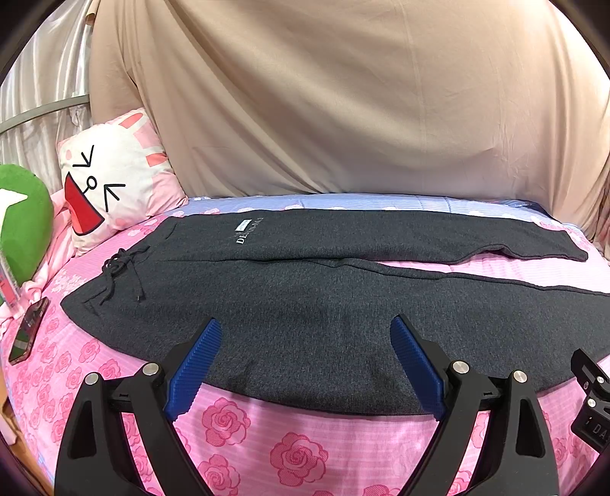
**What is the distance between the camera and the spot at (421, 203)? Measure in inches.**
About 17.8 inches.

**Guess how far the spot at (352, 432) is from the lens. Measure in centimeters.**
About 12.4 centimeters.

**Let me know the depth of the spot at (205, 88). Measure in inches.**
About 15.3 inches.

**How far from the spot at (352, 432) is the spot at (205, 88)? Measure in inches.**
About 24.0 inches.

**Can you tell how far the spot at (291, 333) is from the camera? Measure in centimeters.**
About 19.6 centimeters.

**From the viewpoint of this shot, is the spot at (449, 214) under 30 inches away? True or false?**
True.

